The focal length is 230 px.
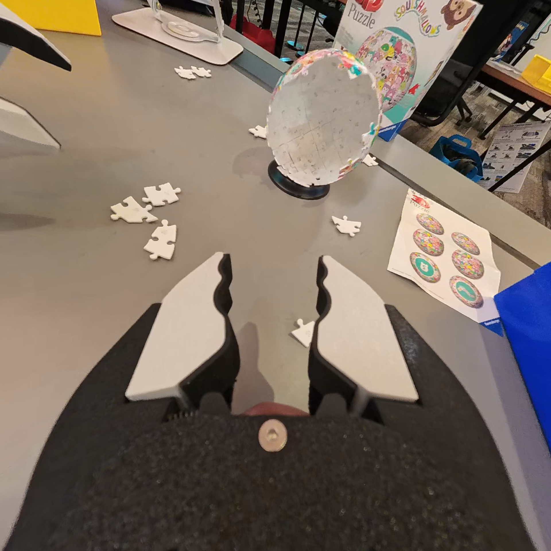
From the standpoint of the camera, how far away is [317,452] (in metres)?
0.05

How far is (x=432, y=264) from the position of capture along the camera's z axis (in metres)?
0.30

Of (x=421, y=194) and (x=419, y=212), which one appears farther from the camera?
(x=421, y=194)

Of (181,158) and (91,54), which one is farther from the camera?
(91,54)

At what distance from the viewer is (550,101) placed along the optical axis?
1355 mm

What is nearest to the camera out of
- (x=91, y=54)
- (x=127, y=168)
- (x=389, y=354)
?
(x=389, y=354)

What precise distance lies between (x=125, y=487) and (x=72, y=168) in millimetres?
302

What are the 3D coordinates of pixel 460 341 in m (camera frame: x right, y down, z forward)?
(0.194, 0.070, 0.243)

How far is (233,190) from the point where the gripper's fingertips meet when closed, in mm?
172

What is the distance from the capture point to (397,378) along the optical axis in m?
0.07

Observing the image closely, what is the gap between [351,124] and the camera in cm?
24.3

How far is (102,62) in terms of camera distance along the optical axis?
356mm

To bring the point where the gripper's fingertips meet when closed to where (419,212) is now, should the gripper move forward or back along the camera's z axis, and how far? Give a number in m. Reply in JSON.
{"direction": "forward", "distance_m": 0.219}

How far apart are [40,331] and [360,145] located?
1.047ft

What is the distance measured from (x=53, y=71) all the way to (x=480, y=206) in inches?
27.55

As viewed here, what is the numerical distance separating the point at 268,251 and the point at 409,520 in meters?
0.22

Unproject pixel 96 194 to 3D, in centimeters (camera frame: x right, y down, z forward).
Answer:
(-17.5, -7.9, 22.6)

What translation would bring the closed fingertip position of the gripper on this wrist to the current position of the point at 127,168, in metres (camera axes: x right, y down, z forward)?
(-0.162, -0.107, 0.111)

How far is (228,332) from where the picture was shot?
0.257ft

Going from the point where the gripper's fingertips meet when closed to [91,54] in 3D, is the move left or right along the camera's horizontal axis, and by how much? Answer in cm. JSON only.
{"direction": "left", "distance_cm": 28.6}

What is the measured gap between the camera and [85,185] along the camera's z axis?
22.8 cm

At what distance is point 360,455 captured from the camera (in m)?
0.05

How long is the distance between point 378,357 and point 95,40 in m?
0.62

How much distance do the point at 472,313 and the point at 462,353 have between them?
6.4cm

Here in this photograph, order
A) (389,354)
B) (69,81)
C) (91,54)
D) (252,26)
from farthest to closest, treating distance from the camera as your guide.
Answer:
(252,26), (91,54), (69,81), (389,354)

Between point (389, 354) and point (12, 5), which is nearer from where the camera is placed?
point (389, 354)

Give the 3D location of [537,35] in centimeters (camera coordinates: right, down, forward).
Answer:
(319.5, -292.9, 281.7)
